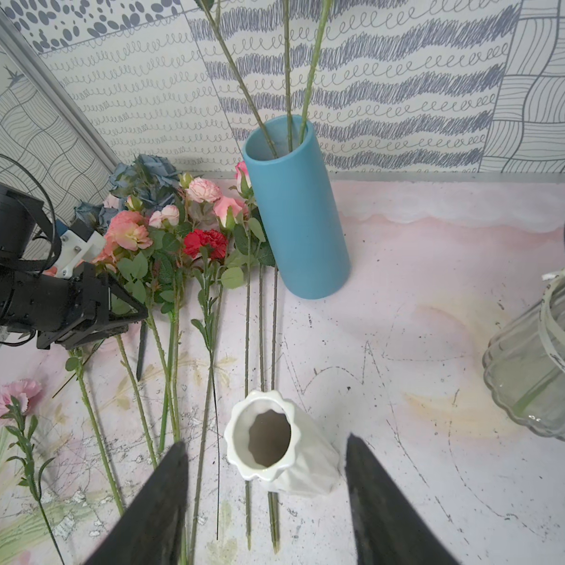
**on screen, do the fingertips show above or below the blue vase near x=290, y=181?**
Below.

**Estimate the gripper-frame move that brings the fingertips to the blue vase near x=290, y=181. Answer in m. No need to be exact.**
0.02 to the right, 0.03 up, 0.24 forward

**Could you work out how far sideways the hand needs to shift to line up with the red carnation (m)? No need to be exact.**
0.09 to the left

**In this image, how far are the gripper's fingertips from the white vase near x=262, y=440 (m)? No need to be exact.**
0.14

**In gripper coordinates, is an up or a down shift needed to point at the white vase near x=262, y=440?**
down

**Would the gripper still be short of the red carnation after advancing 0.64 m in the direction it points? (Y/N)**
N.

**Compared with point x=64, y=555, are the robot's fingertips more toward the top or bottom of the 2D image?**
Top.

